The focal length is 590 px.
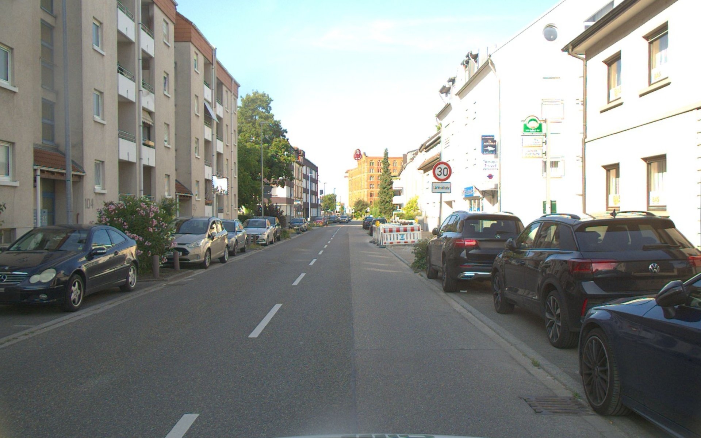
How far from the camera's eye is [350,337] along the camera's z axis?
7579mm

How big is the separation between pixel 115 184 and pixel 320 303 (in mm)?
18597

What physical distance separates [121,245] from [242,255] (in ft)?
40.2

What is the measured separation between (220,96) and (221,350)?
43.9 meters

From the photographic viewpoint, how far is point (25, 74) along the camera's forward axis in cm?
1875

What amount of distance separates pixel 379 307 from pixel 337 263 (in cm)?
936

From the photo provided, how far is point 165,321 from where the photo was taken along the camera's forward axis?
9.02 meters

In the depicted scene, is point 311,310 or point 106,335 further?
point 311,310

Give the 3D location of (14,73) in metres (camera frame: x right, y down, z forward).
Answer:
(-10.49, -4.16, 18.09)

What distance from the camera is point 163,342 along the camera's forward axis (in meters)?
7.36

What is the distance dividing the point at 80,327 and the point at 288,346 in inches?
141

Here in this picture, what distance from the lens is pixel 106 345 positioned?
24.1ft

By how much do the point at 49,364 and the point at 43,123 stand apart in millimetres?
18184

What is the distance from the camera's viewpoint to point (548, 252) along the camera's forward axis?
24.7 feet

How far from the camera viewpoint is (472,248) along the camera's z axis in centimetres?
1155

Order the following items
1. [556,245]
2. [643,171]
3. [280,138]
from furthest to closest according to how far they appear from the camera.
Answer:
[280,138]
[643,171]
[556,245]

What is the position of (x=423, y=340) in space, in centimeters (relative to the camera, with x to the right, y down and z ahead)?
(85, 151, 746)

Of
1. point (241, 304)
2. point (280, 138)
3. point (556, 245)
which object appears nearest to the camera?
point (556, 245)

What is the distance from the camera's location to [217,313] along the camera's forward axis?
9.49m

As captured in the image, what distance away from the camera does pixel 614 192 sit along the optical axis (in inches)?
730

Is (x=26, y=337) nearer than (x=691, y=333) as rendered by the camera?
No

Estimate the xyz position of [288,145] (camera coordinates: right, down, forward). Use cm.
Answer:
(-883, -877, 7708)

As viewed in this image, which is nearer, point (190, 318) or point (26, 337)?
point (26, 337)
